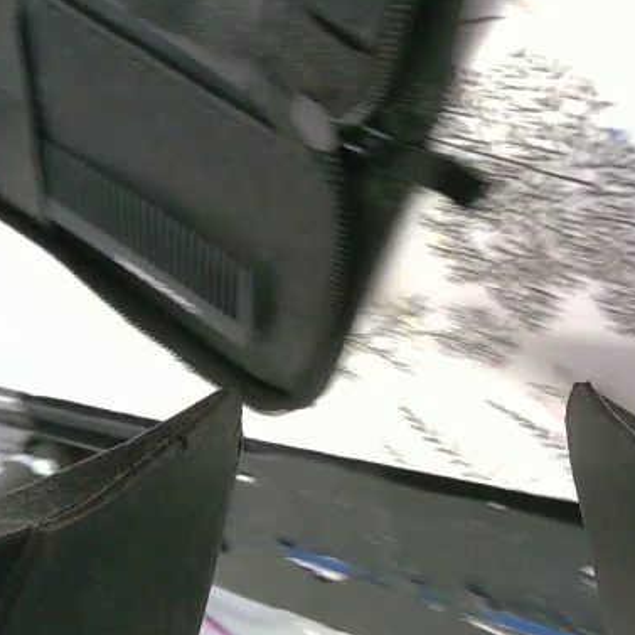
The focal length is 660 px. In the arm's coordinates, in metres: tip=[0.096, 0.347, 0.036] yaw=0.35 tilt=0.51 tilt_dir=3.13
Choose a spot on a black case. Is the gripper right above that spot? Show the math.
Black case: pixel (192, 96)
Spot straight below the gripper: (447, 349)
Gap right in the image ≈ -0.058 m
Gap up in the image ≈ 0.056 m
Image right, in the arm's axes = (cos(yaw), sin(yaw)) = (cos(0.35), sin(0.35)) = (0.939, 0.343)
Image up, in the arm's axes = (-sin(yaw), cos(yaw)) = (-0.343, 0.939)
Move = gap right × image right + gap up × image up = -0.058 × (0.939, 0.343) + 0.056 × (-0.343, 0.939) = (-0.074, 0.033) m
New position = tip + move = (0.096, 0.347) + (-0.074, 0.033) = (0.022, 0.380) m
Length of the move = √((-0.074)² + 0.033²) = 0.081 m
Lined up (within 0.02 m)? 0.081 ≥ 0.02, so no
